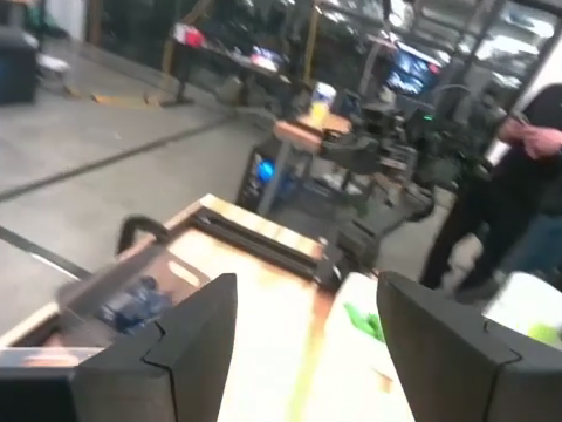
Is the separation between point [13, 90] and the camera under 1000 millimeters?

Nope

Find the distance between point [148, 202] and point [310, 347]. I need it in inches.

Around 80.7 inches

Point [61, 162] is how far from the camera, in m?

Around 2.527 meters

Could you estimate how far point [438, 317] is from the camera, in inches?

Around 3.0 inches

